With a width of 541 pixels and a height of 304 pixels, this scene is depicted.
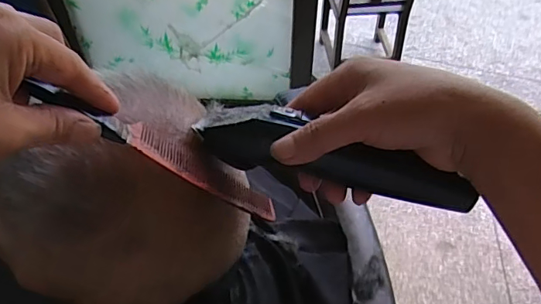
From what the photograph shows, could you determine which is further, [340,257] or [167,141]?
[340,257]

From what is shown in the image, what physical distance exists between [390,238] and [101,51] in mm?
1150

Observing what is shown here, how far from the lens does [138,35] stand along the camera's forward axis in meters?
1.612

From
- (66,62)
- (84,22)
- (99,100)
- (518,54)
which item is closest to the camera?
(66,62)

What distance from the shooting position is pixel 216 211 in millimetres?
304

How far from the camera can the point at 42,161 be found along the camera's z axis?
0.279m

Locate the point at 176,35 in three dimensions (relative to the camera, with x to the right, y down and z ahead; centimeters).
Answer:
(-31.1, -38.8, 161.6)

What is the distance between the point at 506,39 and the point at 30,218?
231.5 cm

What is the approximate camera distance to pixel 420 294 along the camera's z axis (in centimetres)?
143.2

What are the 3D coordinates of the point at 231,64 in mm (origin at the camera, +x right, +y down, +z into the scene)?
(-137, -304, 1692)

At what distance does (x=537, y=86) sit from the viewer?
6.498 ft

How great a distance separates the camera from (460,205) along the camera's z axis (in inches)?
11.46

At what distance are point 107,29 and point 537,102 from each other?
1.645m

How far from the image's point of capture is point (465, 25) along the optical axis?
7.477 ft

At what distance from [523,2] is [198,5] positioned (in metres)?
1.771

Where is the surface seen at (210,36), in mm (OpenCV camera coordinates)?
(-198, -383, 1613)

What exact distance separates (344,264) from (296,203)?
93mm

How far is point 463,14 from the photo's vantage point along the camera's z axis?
2352 millimetres

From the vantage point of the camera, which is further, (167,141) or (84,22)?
(84,22)

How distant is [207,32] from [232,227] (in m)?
1.368

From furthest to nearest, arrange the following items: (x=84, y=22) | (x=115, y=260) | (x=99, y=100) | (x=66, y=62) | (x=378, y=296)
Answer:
(x=84, y=22) → (x=378, y=296) → (x=115, y=260) → (x=99, y=100) → (x=66, y=62)

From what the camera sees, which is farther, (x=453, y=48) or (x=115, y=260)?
(x=453, y=48)

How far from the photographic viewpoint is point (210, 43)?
163.2cm
